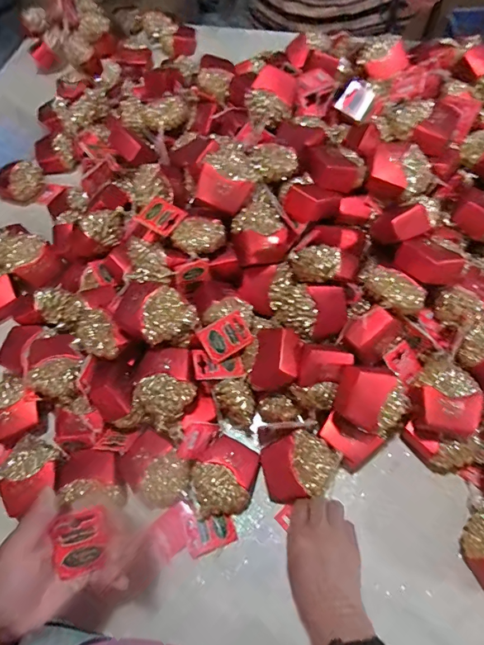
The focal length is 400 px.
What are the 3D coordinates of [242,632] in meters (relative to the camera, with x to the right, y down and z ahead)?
(0.000, 0.351, 0.449)

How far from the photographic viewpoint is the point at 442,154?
565 millimetres

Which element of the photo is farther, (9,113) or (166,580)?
(9,113)

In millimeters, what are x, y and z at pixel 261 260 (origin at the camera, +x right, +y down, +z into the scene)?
(26, -84, 539)

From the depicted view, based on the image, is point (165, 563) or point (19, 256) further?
point (19, 256)

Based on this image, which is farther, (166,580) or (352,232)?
(352,232)

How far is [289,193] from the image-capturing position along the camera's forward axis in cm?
56.0

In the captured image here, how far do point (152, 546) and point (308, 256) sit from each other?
40.8 cm

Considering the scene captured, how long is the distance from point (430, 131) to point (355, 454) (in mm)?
450

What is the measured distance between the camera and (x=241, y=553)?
1.577 ft

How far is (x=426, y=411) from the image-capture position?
0.456 metres

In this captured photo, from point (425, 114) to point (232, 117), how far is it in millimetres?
294

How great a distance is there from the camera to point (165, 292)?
19.70 inches

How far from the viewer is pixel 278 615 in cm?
45.3

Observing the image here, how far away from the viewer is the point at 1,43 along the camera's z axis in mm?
2183

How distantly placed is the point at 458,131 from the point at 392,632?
0.674 metres

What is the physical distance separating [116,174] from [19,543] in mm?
591

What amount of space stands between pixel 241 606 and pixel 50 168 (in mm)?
795

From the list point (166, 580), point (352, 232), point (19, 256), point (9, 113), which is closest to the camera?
point (166, 580)

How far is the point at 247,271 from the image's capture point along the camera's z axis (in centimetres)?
55.6

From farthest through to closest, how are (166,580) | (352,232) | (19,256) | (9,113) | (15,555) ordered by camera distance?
1. (9,113)
2. (19,256)
3. (352,232)
4. (166,580)
5. (15,555)

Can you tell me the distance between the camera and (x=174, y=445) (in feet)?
1.652

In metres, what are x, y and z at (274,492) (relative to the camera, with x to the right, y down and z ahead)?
(0.039, 0.201, 0.470)
